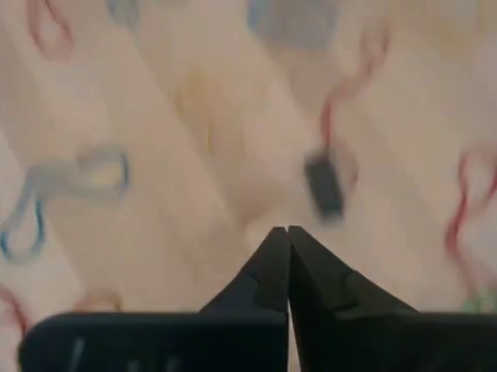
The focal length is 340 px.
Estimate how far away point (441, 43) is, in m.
0.262
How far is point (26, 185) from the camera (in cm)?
28.7
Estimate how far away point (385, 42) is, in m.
0.266
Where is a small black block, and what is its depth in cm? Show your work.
Position in the image: (324, 186)
Edge pixels: (316, 154), (332, 217)
Span in the image = √((332 - 316)² + (217 - 154)²) = 65 px
True span ≈ 5.2 cm
Distance from the camera = focal length × true span / span in the image = 340 × 5.2 / 65 = 27.2 cm
